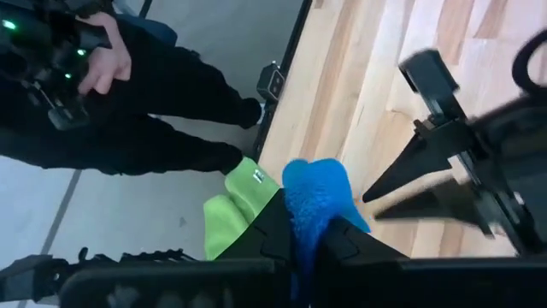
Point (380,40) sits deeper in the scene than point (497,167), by 303 mm.
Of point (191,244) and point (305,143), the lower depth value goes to point (305,143).
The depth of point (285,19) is 1568 mm.
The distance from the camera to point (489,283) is 35 mm.
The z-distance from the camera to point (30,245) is 1861 mm.
